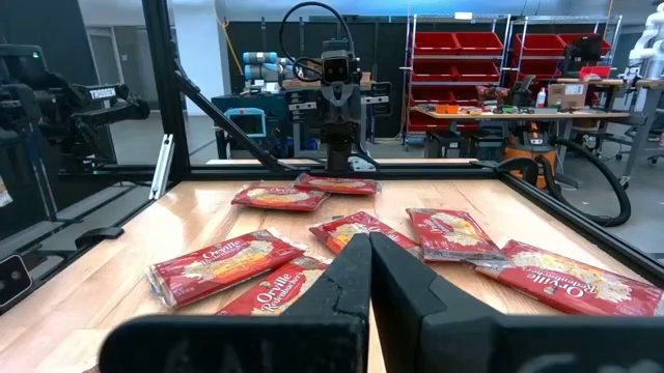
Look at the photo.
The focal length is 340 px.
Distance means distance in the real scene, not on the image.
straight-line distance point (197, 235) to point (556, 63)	5.221 metres
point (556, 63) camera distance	4.329 metres
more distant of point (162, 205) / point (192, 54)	point (192, 54)
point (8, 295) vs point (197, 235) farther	point (197, 235)
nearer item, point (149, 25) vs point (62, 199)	point (149, 25)
